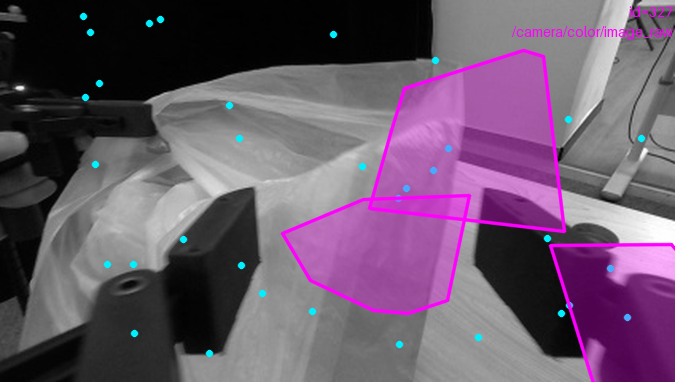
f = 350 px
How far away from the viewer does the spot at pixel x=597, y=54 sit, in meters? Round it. Approximately 1.6 meters.
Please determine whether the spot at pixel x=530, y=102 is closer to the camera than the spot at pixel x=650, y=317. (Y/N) N.
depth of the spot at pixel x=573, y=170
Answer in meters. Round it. Its depth is about 1.6 meters.
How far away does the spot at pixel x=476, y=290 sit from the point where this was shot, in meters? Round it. I'd say 0.4 meters.
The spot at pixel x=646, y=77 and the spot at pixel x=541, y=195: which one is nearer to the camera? It looks like the spot at pixel x=541, y=195 is nearer.
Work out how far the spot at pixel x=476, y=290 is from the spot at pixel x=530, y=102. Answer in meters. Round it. Estimated: 1.6 meters.
